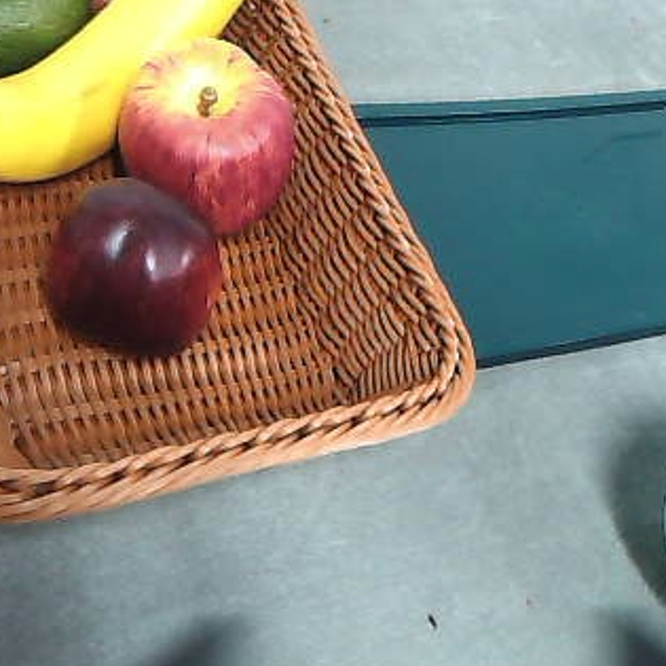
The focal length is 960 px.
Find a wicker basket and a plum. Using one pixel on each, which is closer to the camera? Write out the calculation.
Wicker basket: pixel (368, 248), depth ≈ 39.6 cm
Plum: pixel (136, 265), depth ≈ 33.3 cm
Depths: 33.3 < 39.6
Answer: plum
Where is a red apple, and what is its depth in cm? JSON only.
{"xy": [208, 134], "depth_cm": 36.7}
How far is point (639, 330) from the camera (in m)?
0.488
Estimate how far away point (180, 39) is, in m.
0.405
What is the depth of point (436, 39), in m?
0.568
